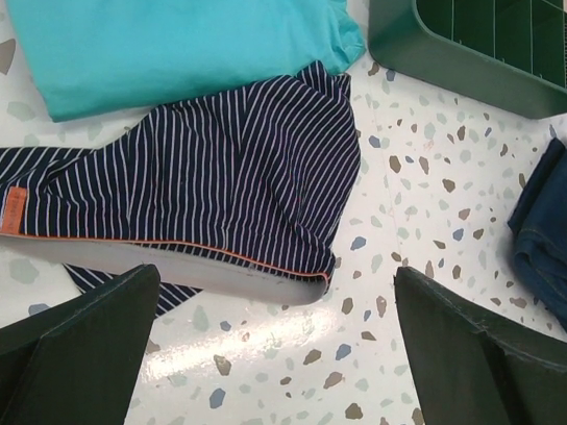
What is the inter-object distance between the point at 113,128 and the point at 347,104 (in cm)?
18.9

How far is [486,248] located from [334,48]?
288mm

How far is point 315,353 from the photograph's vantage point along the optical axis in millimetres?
368

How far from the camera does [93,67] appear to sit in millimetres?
275

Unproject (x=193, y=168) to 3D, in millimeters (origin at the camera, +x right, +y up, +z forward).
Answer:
(-71, 35, 323)

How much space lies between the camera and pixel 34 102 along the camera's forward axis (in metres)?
0.300

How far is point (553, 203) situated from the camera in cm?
47.2

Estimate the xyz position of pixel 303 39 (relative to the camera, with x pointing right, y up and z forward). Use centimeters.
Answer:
(1.8, 15.5, 35.8)

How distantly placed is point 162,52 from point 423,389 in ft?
0.914

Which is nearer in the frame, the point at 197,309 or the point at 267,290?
the point at 197,309

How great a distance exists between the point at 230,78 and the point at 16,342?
281 mm

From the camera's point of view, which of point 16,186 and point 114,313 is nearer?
point 114,313

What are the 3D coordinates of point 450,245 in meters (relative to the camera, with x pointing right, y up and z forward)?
(0.186, -0.037, 0.445)

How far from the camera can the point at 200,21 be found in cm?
31.3

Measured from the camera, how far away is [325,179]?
368 millimetres

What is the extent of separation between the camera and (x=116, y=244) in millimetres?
308

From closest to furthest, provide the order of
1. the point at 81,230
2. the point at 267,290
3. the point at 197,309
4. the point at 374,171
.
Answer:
the point at 81,230, the point at 197,309, the point at 267,290, the point at 374,171

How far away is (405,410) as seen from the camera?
400 millimetres

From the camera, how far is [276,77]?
33.6 centimetres

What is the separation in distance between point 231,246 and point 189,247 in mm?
34

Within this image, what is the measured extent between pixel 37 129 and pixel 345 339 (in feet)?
1.014

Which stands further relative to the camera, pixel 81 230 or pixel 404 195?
pixel 404 195

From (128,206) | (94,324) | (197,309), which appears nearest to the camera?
(94,324)
